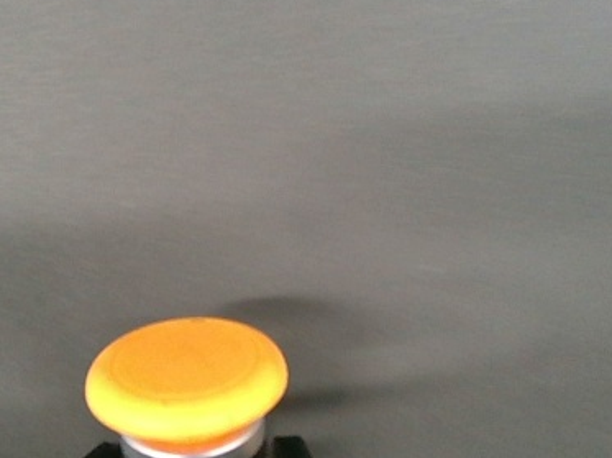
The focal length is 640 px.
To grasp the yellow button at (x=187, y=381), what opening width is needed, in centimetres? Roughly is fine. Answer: 4 centimetres
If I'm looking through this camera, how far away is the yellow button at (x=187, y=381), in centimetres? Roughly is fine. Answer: 13 centimetres
